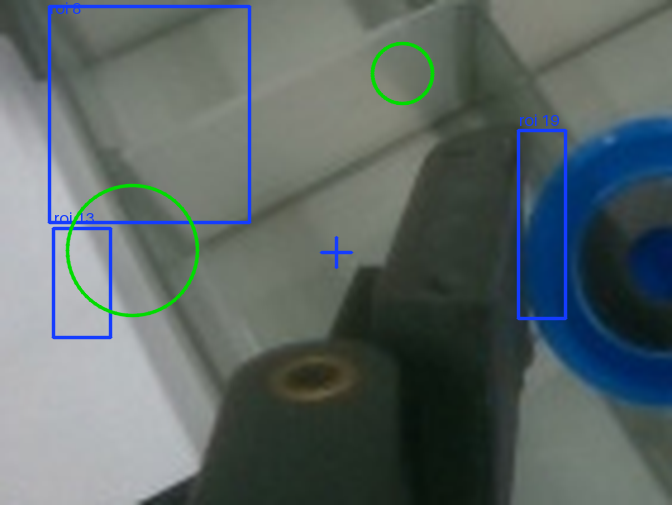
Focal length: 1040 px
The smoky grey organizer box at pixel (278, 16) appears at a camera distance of 22 centimetres.
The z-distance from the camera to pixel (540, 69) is 21 centimetres.
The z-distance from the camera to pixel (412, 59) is 18 centimetres.
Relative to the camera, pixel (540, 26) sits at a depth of 20 centimetres.
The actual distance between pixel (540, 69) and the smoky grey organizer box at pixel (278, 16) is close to 6 centimetres.
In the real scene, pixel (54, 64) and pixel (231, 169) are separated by 3 centimetres, point to point.
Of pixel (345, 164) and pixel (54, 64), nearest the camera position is pixel (54, 64).
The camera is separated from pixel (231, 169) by 19 centimetres.
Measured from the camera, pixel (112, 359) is 20 centimetres away.
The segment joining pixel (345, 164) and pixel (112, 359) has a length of 5 centimetres.
